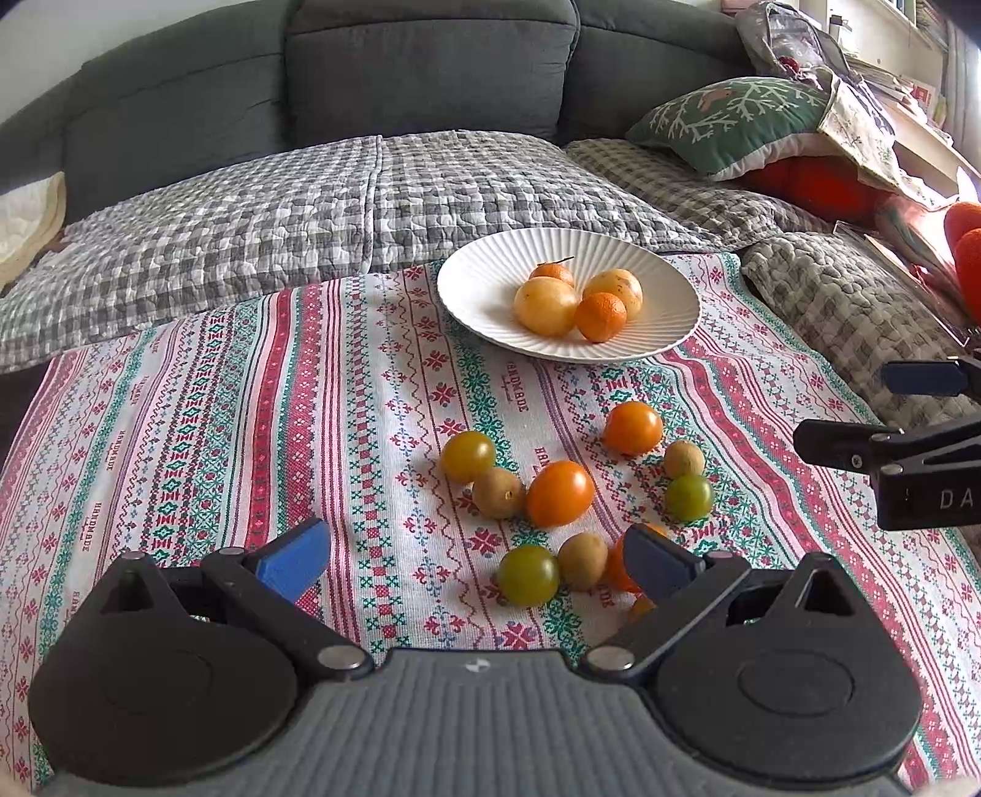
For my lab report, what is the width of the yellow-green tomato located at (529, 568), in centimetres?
2.9 centimetres.
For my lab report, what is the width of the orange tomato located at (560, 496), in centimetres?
3.8 centimetres.
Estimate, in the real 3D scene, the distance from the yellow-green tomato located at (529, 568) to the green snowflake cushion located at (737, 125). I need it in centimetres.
63.6 centimetres.
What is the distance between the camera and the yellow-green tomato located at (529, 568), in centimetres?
20.1 centimetres.
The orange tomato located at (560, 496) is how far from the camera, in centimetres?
22.6 centimetres.
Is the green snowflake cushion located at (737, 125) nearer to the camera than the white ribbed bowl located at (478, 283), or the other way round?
The white ribbed bowl.
